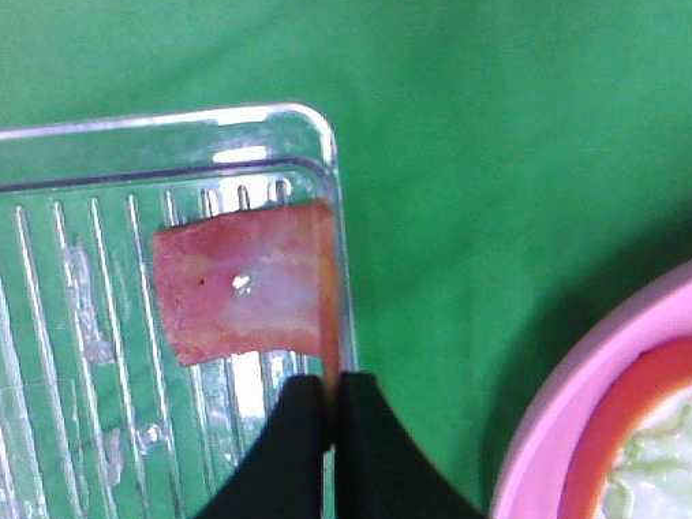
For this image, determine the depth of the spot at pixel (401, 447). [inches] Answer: About 3.6 in.
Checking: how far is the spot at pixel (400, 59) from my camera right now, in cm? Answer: It's roughly 18.9 cm from the lens.
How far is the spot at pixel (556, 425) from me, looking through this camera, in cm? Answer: That's 18.9 cm.
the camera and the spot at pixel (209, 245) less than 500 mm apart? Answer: Yes
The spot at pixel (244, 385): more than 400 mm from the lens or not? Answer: No
